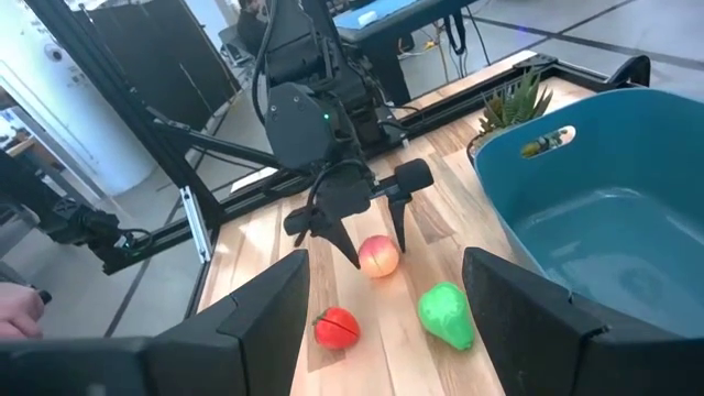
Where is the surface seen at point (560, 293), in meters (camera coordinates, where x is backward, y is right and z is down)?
(-0.074, 0.043, 0.019)

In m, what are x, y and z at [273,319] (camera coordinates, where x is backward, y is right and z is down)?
(-0.073, -0.016, 0.024)

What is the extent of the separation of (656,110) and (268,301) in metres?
0.42

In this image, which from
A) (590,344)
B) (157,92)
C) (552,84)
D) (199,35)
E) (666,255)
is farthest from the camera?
(199,35)

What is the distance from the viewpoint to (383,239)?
17.58 inches

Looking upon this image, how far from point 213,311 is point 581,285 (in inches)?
14.48

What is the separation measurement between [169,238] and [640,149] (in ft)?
2.58

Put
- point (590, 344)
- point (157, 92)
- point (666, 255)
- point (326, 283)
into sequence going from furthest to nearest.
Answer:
point (157, 92), point (326, 283), point (666, 255), point (590, 344)

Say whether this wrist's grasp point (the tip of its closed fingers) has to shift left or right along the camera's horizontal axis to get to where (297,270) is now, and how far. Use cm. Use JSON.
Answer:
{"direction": "left", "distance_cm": 2.4}

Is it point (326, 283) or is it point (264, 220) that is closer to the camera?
point (326, 283)

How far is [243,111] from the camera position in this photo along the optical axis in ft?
13.54

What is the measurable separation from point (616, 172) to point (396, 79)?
2.409ft

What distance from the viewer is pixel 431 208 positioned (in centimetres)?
51.3

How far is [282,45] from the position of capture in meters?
0.38

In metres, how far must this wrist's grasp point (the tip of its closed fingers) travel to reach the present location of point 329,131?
0.24

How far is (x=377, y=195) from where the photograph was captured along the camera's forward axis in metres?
0.42

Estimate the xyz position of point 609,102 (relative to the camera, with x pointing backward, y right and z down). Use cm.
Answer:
(-36.2, 26.2, -10.0)

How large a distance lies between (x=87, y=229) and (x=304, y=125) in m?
0.62

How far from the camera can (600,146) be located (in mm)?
383

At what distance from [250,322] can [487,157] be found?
35.4 centimetres

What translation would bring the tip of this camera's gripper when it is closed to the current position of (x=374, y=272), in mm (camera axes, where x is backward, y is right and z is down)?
(-327, 15, 69)

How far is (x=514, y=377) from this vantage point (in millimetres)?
79

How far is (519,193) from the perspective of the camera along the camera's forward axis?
403 millimetres

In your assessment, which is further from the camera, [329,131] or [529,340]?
[329,131]

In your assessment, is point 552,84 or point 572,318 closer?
point 572,318

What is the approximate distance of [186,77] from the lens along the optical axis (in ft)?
13.17

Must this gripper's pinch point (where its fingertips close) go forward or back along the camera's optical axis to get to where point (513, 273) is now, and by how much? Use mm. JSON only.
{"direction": "back", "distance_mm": 24}
